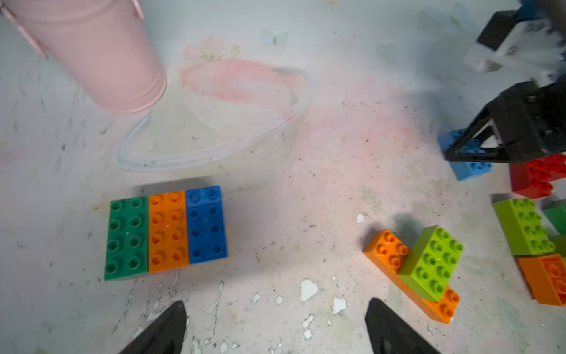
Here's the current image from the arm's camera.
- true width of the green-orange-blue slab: 6.4 cm
